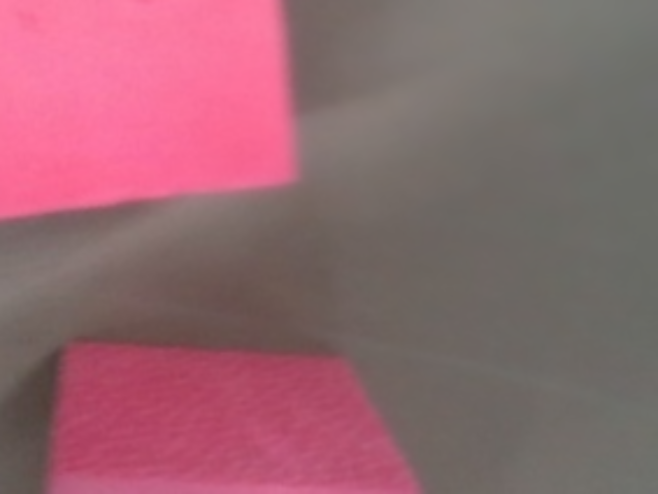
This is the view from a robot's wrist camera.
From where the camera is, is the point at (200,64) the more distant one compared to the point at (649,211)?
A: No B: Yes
A
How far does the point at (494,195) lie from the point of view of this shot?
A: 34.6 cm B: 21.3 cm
B
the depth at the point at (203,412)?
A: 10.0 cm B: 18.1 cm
B
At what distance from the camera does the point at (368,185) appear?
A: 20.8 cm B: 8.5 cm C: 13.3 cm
A
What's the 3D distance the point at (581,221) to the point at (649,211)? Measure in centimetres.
1.5 cm
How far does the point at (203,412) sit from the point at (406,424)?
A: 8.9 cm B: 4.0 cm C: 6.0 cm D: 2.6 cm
C
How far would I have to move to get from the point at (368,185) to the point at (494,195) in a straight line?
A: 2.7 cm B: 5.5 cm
A
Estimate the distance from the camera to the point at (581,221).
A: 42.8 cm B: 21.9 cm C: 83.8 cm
B
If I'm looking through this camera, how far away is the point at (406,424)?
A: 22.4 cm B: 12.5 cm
A
